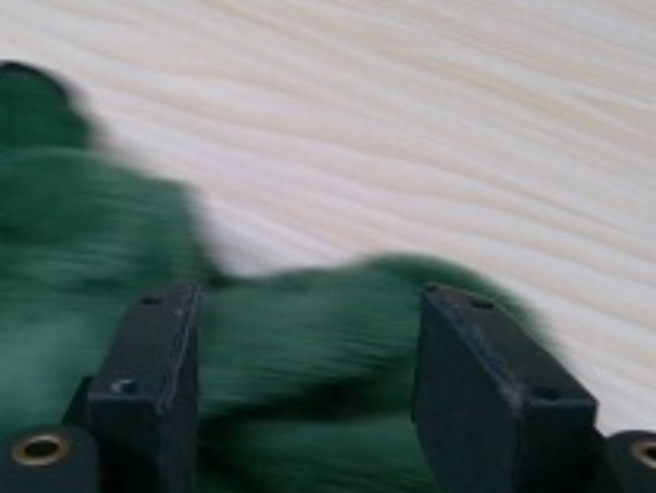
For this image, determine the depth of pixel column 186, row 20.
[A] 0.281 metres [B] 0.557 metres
[A] 0.281 metres
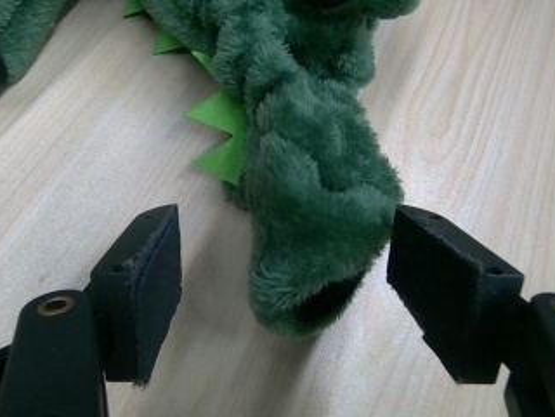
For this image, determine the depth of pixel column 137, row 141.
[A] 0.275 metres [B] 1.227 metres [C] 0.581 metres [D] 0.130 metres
[D] 0.130 metres
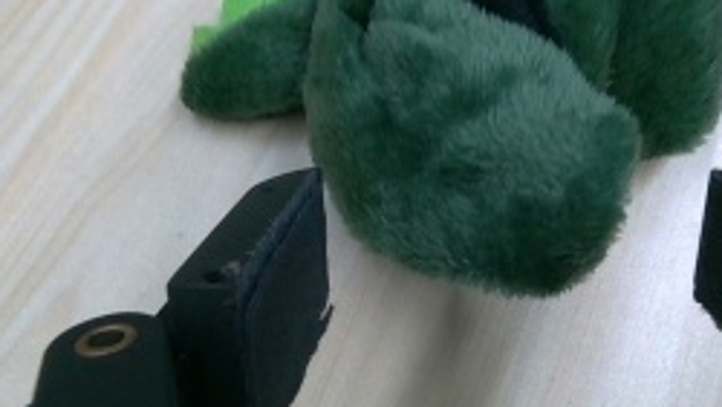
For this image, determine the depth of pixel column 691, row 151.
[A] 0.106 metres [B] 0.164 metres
[B] 0.164 metres
